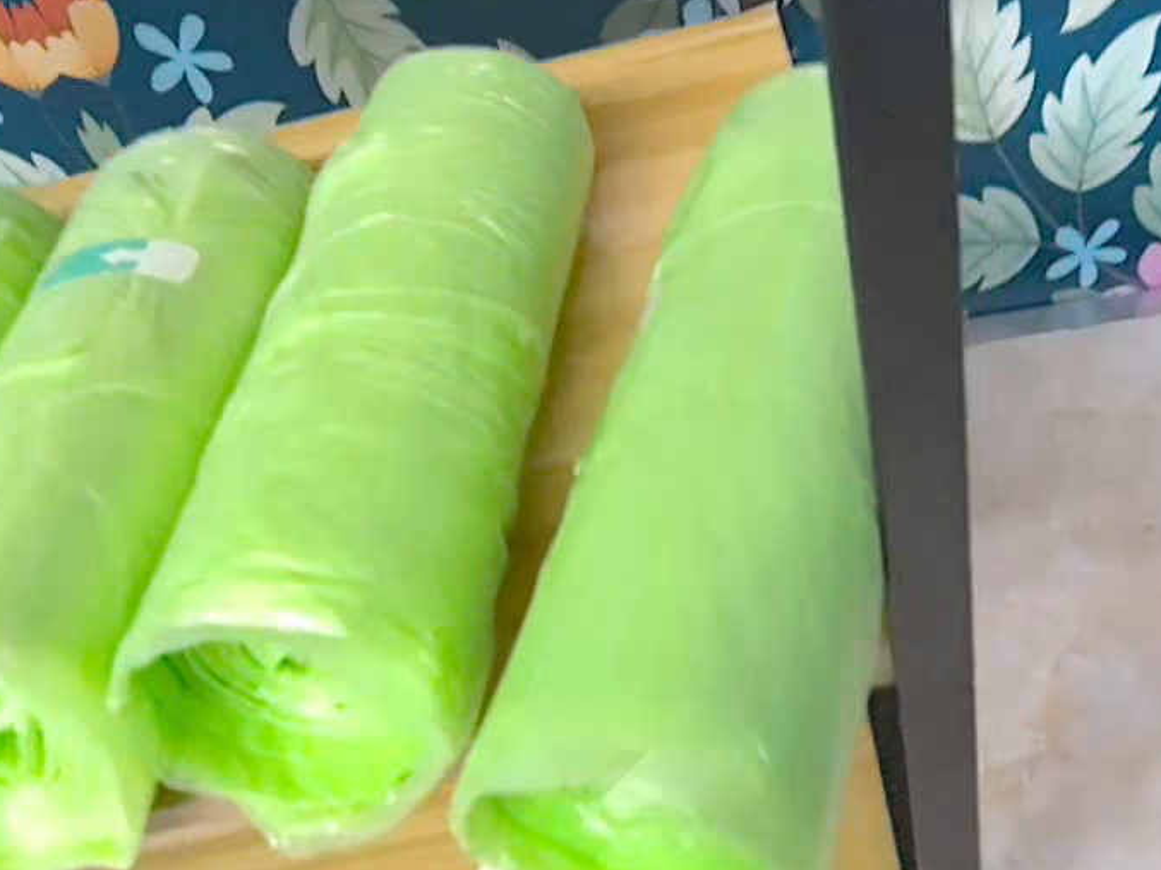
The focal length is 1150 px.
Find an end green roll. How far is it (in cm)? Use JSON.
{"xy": [655, 767], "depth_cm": 12.9}
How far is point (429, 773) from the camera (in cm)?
15.8
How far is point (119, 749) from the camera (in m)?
0.159
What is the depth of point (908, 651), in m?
0.177
